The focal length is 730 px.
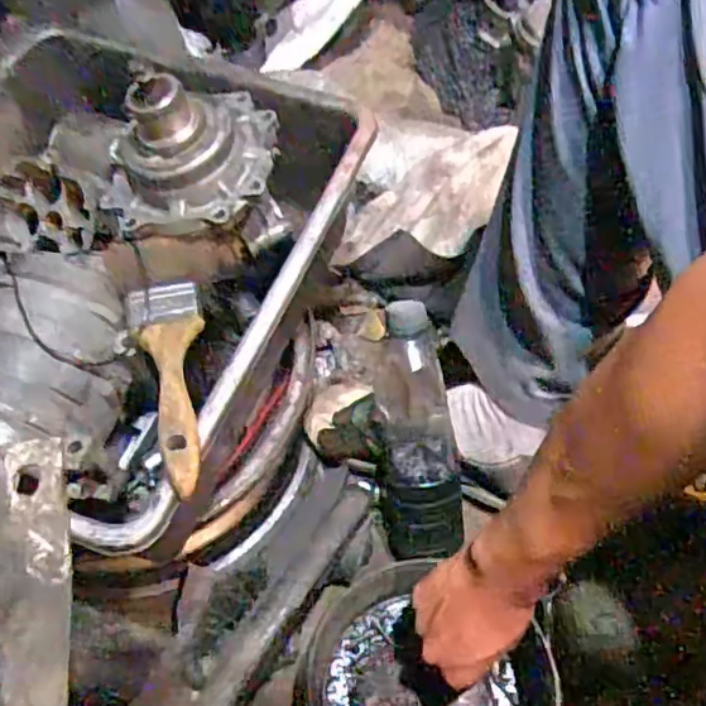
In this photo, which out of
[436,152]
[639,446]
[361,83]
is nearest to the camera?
[639,446]

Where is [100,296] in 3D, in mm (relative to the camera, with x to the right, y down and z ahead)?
(-169, -37, 496)

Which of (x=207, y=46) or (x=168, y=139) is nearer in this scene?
(x=168, y=139)

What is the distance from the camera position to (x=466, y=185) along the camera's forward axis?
809 millimetres

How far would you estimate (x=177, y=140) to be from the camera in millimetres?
496

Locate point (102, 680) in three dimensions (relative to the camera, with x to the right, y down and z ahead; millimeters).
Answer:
(-212, 277, 598)

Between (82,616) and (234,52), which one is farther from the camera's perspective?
(234,52)

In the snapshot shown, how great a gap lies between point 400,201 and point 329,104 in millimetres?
251

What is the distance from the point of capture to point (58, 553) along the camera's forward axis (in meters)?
0.236

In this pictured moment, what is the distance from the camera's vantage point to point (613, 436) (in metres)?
0.385

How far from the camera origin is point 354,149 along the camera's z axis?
56.2cm

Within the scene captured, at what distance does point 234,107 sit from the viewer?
21.34 inches

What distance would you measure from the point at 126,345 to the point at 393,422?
22.6cm

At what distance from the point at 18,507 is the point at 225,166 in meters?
0.327

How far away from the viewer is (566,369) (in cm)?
56.3

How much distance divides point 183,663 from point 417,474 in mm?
256

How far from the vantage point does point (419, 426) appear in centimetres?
59.9

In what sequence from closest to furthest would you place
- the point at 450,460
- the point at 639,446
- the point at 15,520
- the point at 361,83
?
the point at 15,520 < the point at 639,446 < the point at 450,460 < the point at 361,83

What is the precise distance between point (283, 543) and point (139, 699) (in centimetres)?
17.4

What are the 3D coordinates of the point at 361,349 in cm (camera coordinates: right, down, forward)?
(1.0, -0.3, 77.5)

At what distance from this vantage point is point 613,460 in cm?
39.0

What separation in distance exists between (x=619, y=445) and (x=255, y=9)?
2.695ft

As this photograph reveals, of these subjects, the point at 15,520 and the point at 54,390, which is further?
the point at 54,390
